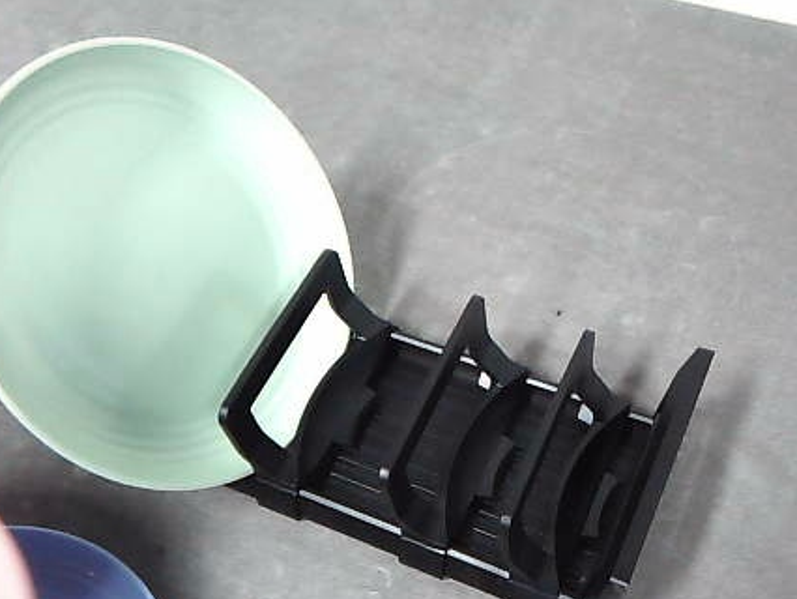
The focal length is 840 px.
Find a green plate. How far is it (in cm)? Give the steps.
Pixel: (137, 206)
Edges: (40, 436), (228, 70)
Size in pixels = √((228 - 40)² + (436 - 70)²) = 411 px
Actual size ≈ 19.3 cm
Depth = focal length · actual size / size in pixels = 840 · 19.3 / 411 = 39.4 cm
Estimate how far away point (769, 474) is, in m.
0.419
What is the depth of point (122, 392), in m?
0.383
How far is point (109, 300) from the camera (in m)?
0.387
